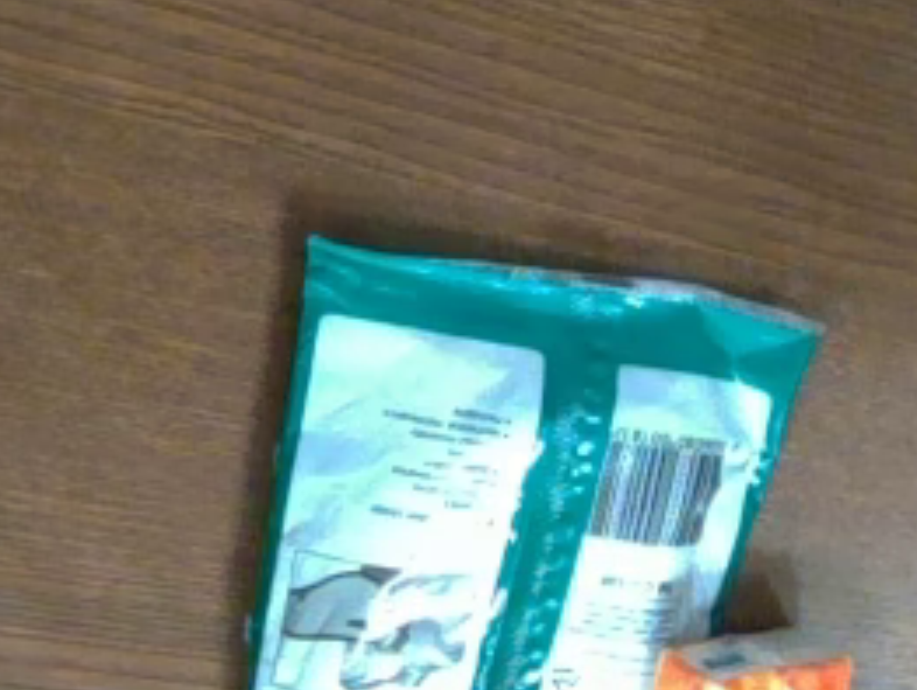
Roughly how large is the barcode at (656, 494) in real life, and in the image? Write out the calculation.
Actual span ≈ 3.0 cm
Edge pixels: (647, 542), (668, 435)
Span in pixels = √((668 − 647)² + (542 − 435)²) = 109 px
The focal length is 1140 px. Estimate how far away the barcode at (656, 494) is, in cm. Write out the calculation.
Depth = focal length × actual span ÷ span in pixels = 1140 × 3.0 ÷ 109 = 31.4 cm
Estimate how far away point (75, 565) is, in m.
0.307
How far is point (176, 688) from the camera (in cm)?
31.7
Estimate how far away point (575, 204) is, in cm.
30.8
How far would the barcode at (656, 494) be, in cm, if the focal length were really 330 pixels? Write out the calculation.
Depth = focal length × actual span ÷ span in pixels = 330 × 3.0 ÷ 109 = 9.1 cm
